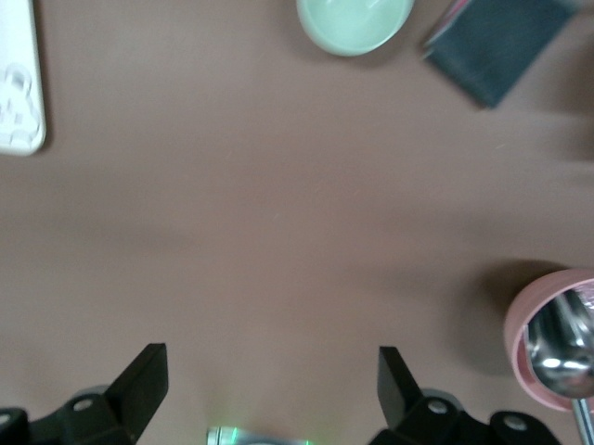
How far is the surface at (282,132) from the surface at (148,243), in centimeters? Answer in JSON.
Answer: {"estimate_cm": 26.1}
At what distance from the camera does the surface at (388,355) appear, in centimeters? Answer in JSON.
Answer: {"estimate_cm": 13.8}
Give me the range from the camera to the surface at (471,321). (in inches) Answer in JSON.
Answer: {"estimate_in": 21.2}
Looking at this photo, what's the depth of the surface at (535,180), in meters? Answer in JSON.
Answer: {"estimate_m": 0.475}
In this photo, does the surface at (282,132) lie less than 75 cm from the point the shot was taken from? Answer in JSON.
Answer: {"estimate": true}
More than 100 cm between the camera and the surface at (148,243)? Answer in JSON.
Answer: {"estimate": false}
